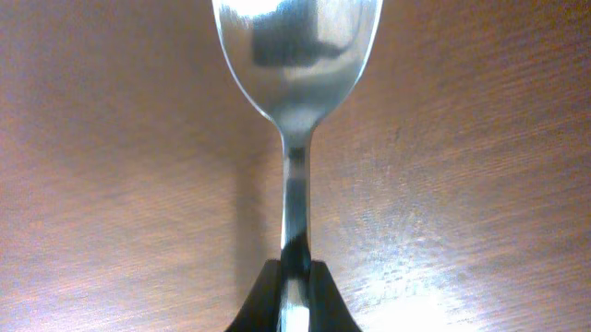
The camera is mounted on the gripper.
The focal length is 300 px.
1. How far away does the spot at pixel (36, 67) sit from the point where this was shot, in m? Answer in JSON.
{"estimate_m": 0.138}
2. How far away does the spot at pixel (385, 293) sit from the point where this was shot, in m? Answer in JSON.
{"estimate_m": 0.146}
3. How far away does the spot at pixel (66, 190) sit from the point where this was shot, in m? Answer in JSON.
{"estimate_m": 0.145}
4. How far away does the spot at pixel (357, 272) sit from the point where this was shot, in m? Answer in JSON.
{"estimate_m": 0.145}
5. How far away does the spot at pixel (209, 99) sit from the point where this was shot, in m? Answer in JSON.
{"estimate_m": 0.138}
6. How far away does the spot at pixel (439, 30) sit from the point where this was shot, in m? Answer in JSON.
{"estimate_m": 0.130}
